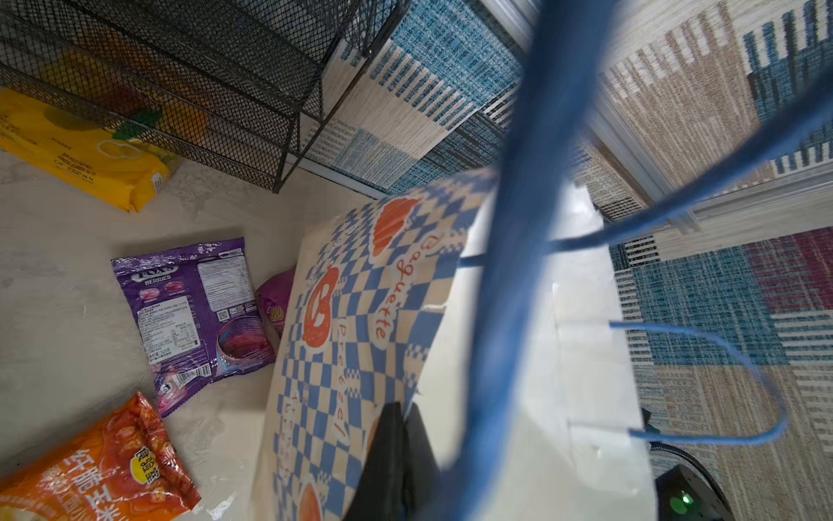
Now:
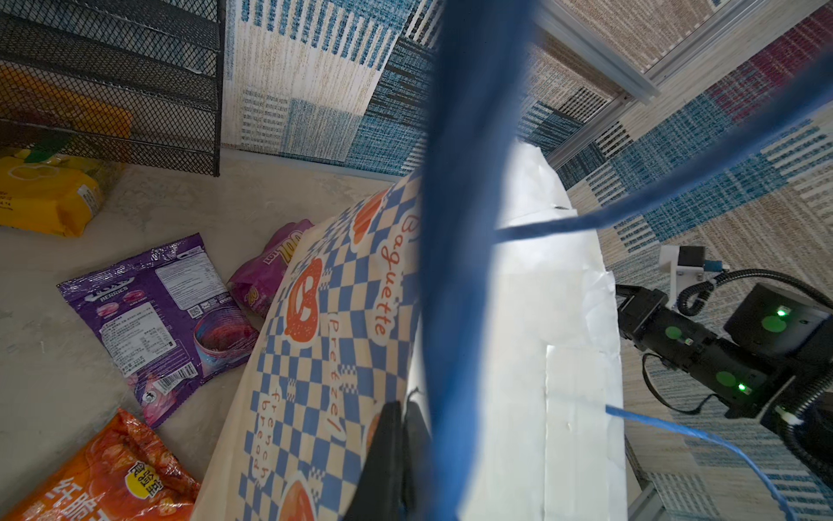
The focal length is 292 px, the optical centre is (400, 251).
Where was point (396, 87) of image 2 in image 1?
[458, 147]
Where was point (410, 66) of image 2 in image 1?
[478, 135]
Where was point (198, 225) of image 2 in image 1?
[243, 226]
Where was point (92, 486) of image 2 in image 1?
[102, 461]
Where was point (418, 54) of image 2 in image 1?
[489, 128]
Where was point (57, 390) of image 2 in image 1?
[88, 356]
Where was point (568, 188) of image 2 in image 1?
hidden
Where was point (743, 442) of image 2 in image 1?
out of view
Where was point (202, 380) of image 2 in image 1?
[212, 379]
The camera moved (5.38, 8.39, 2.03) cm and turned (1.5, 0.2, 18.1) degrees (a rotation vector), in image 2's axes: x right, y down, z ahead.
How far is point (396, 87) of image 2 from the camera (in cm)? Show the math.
Same point in image 1: (458, 147)
Lens distortion: small, but non-square pixels can throw off triangulation
Estimated depth: about 51.9 cm
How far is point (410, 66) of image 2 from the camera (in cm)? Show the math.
Same point in image 1: (478, 135)
Lens distortion: small, but non-square pixels can throw off triangulation
Estimated depth: about 49.0 cm
